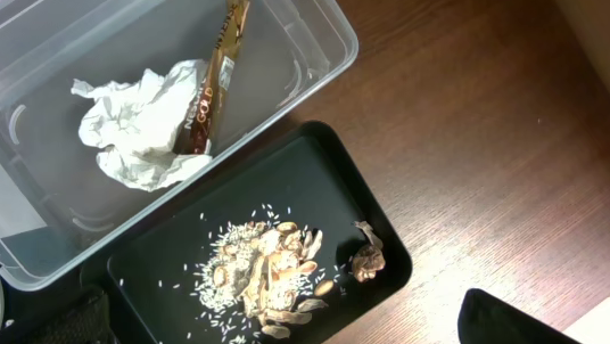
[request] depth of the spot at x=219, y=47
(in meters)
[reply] 0.346
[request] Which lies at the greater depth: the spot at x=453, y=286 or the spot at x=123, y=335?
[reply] spot at x=453, y=286
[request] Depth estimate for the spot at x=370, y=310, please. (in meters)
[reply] 0.384
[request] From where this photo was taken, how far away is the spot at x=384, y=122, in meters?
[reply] 0.411
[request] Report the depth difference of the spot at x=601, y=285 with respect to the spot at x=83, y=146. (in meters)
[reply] 0.103
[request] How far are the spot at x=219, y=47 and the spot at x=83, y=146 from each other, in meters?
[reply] 0.166
